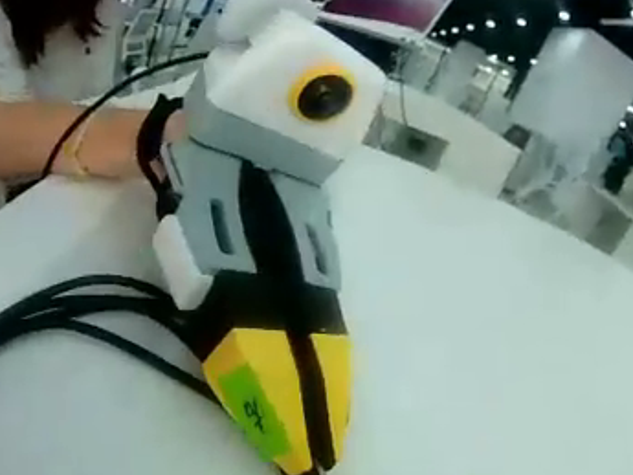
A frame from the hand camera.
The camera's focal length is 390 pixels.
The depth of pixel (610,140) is 3.4 metres.
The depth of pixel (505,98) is 4.2 metres.
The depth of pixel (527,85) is 3.9 metres.
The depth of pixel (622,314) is 0.4 metres.
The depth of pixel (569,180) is 3.0 metres.
